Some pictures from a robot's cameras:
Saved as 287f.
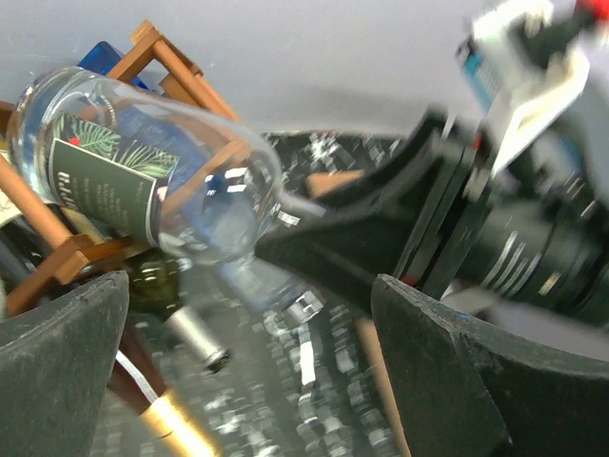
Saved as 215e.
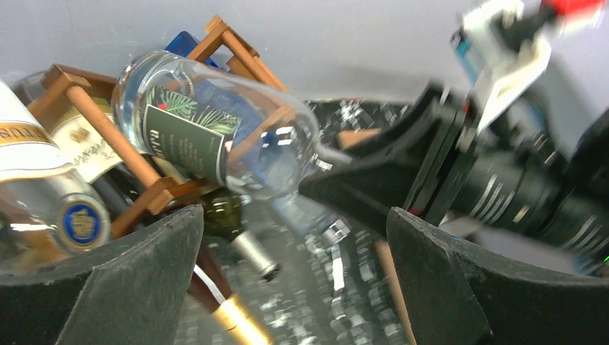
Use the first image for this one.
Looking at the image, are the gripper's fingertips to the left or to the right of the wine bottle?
right
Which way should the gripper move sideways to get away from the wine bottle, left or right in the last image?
right
